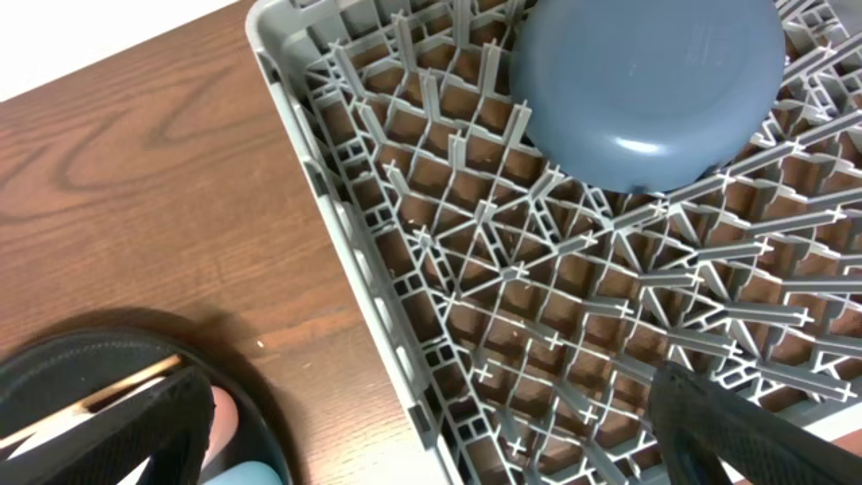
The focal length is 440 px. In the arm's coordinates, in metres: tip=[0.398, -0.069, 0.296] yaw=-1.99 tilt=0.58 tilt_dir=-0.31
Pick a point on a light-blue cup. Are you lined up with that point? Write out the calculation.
Light-blue cup: pixel (644, 76)
Spot straight below the gripper: (450, 328)
Gap right in the image ≈ 0.136 m
Gap up in the image ≈ 0.179 m
Image right, in the arm's axes = (cos(yaw), sin(yaw)) = (cos(-1.99), sin(-1.99)) = (-0.407, -0.913)
Image up, in the arm's axes = (-sin(yaw), cos(yaw)) = (0.913, -0.407)
Move = gap right × image right + gap up × image up = 0.136 × (-0.407, -0.913) + 0.179 × (0.913, -0.407) = (0.108, -0.197) m
Target = tip + move = (0.398, -0.069) + (0.108, -0.197) = (0.506, -0.266) m
Distance to move = √(0.108² + (-0.197)²) = 0.225 m
Lined up (within 0.02 m)? 0.225 ≥ 0.02, so no
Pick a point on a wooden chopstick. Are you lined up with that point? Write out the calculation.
Wooden chopstick: pixel (112, 391)
Spot straight below the gripper: (450, 328)
Gap right in the image ≈ -0.309 m
Gap up in the image ≈ -0.061 m
Image right, in the arm's axes = (cos(yaw), sin(yaw)) = (cos(-1.99), sin(-1.99)) = (-0.407, -0.913)
Image up, in the arm's axes = (-sin(yaw), cos(yaw)) = (0.913, -0.407)
Move = gap right × image right + gap up × image up = -0.309 × (-0.407, -0.913) + (-0.061) × (0.913, -0.407) = (0.070, 0.307) m
Target = tip + move = (0.398, -0.069) + (0.070, 0.307) = (0.468, 0.238) m
Distance to move = √(0.070² + 0.307²) = 0.315 m
Lined up (within 0.02 m)? 0.315 ≥ 0.02, so no
